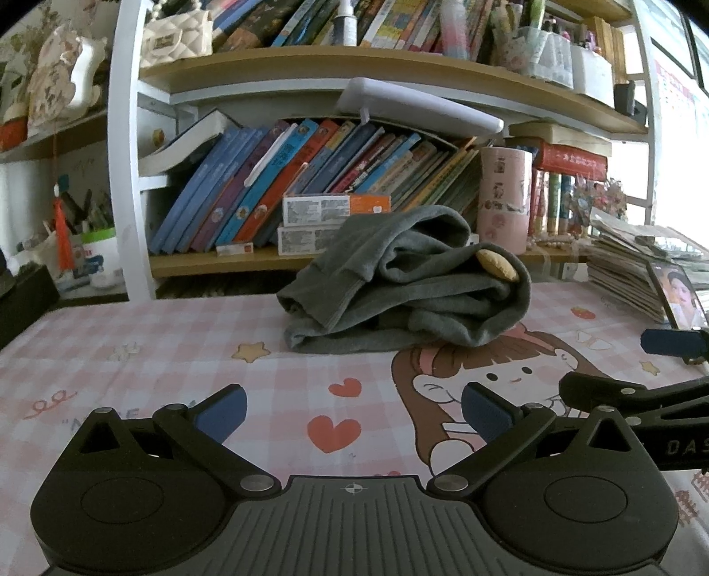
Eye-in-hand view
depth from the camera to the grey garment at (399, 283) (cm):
28
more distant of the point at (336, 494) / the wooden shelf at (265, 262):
wooden shelf at (265, 262)
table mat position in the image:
(177, 354)
